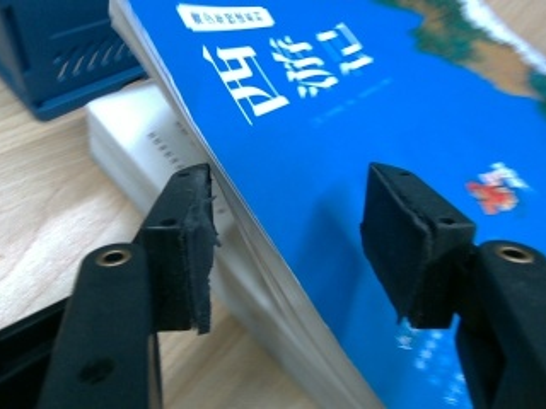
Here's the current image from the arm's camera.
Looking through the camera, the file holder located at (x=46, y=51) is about 13.3 centimetres away.
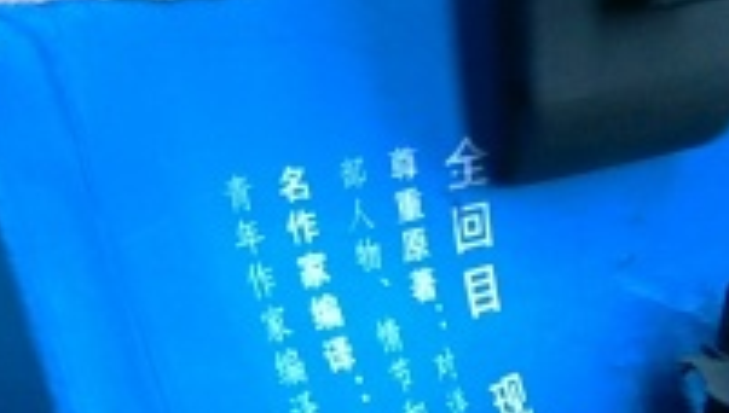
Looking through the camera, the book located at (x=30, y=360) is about 5.1 centimetres away.
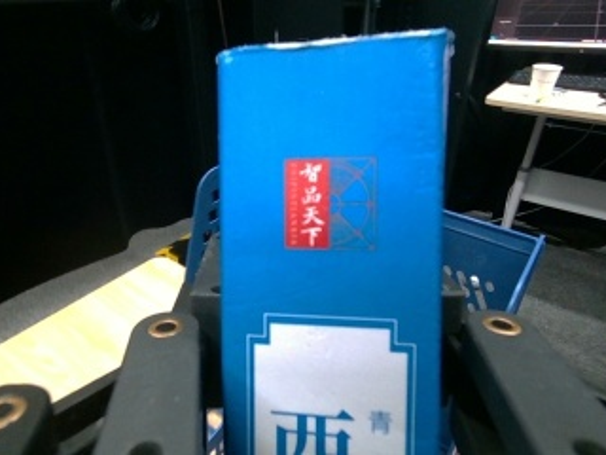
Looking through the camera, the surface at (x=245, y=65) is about 6.2 centimetres away.
